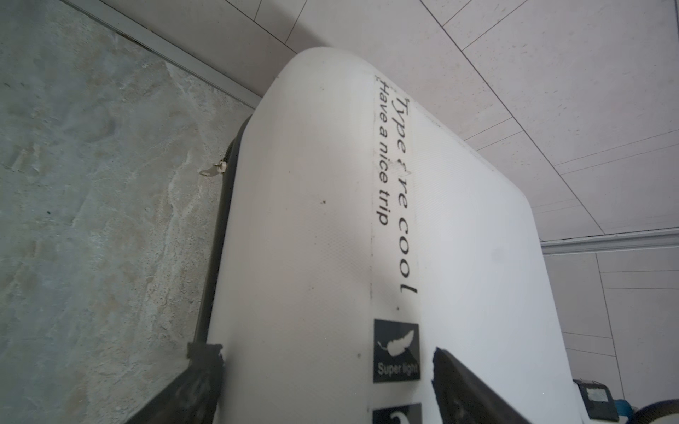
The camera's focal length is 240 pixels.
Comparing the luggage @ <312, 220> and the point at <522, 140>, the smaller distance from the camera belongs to the luggage @ <312, 220>.
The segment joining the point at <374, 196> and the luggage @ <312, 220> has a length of 1.4 in.
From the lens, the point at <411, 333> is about 4.1 in away.
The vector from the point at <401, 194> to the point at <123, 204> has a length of 10.0 in.
